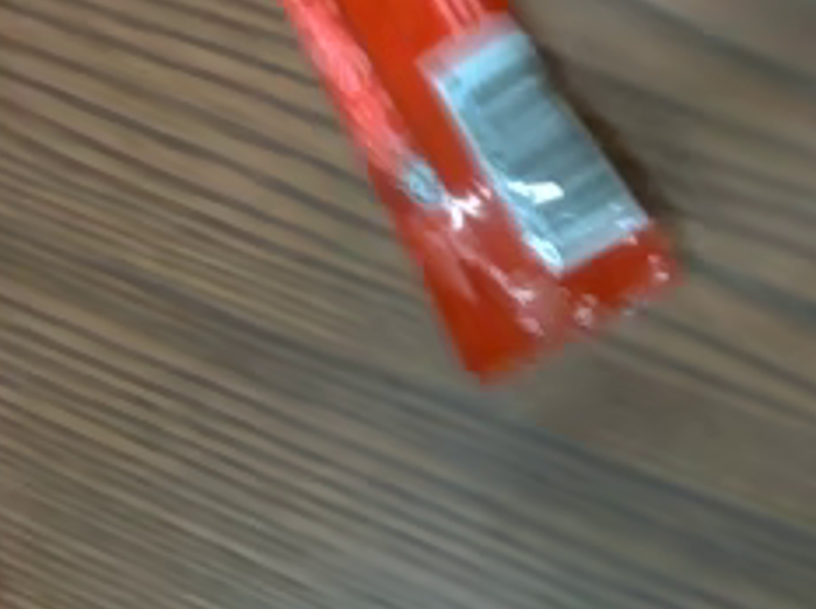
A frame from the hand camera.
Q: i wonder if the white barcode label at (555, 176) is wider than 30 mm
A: no
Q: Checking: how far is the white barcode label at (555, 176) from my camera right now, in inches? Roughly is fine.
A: It's roughly 7 in from the lens.
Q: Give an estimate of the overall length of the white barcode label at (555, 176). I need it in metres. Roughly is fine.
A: It measures roughly 0.04 m.
